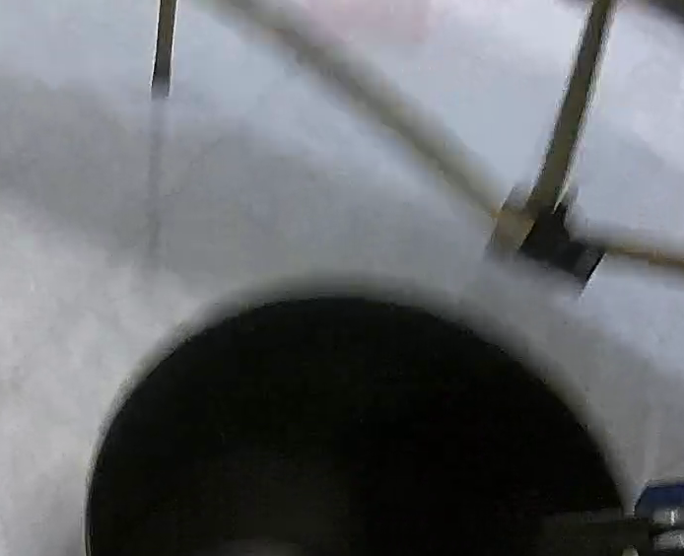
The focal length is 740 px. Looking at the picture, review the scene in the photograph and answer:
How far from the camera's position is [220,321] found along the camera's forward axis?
0.957 ft

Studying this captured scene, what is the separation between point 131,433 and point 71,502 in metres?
0.268

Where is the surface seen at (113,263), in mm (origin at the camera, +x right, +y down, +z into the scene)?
(-207, -16, 653)

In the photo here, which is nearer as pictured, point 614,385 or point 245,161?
point 614,385

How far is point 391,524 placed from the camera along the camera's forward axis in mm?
417

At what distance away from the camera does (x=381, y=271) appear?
0.730 metres

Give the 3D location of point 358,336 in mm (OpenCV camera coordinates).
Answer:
(8, 27, 339)

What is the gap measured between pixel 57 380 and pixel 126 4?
2.142 ft

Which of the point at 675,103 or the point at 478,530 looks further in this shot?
the point at 675,103

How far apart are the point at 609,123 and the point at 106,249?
0.799m

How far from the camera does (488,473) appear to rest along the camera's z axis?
1.177ft

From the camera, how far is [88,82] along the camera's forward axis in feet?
2.752

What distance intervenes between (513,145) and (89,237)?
0.564 meters

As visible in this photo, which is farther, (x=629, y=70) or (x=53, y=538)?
(x=629, y=70)

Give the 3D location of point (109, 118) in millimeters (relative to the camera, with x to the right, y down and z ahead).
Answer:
(-255, -187, 796)

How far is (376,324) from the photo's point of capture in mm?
334

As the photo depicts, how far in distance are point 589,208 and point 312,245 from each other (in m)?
0.398

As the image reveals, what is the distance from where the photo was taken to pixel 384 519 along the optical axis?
1.377 ft

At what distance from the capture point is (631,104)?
3.816ft

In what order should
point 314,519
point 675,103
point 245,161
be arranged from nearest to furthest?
point 314,519, point 245,161, point 675,103

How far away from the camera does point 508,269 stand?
0.784 meters

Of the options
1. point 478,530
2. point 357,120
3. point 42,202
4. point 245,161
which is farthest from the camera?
point 357,120

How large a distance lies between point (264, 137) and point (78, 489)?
0.470 meters
